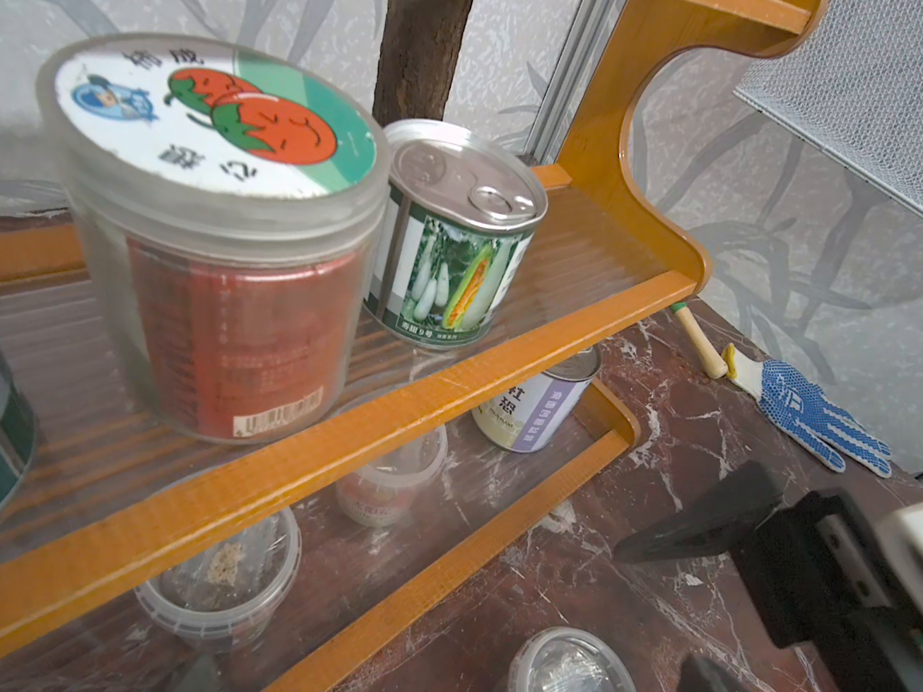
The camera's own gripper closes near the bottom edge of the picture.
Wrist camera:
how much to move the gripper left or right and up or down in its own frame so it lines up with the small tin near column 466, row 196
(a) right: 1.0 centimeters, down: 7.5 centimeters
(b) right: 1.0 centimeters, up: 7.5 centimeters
b
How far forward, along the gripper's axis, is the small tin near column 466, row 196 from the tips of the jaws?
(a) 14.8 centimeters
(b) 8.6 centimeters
a
